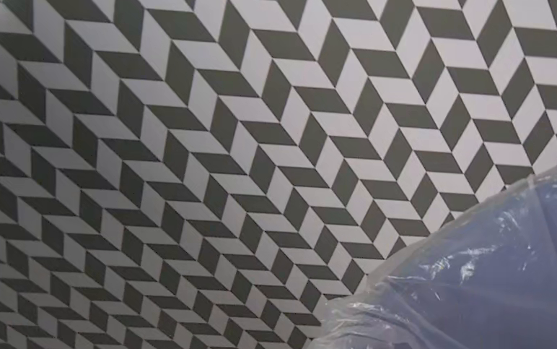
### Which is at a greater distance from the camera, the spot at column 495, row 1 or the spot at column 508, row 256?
spot at column 495, row 1

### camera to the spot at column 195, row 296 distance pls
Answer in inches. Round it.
19

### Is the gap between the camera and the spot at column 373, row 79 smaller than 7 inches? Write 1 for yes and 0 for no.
0

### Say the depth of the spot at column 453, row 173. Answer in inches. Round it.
14

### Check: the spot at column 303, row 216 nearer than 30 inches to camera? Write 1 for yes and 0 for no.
1

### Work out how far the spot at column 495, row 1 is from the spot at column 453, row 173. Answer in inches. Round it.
5

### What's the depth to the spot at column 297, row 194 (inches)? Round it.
16

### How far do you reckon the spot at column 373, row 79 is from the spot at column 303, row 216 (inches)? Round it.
5

